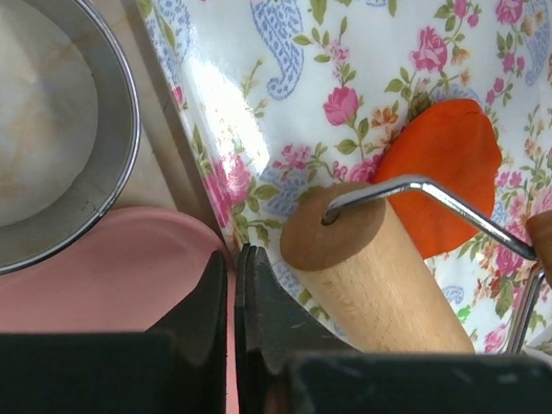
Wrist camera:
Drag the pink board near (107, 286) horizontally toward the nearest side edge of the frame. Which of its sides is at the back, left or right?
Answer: right
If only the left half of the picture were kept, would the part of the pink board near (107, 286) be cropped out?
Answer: no
